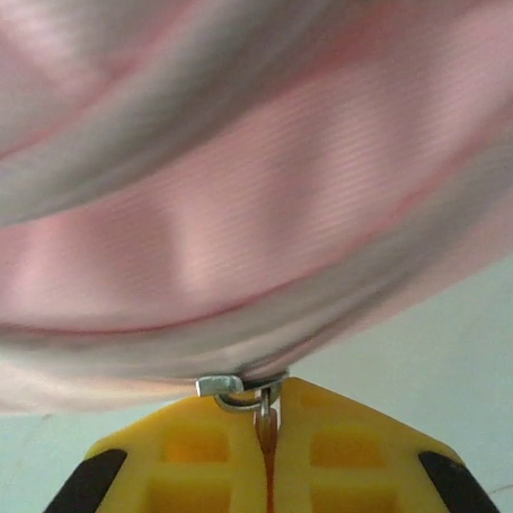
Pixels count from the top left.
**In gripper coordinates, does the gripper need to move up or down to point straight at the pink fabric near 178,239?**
up

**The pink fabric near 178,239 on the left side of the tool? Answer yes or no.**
yes

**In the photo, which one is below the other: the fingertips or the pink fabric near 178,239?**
the fingertips

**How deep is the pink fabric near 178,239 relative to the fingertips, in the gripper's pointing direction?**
about 0.8 inches

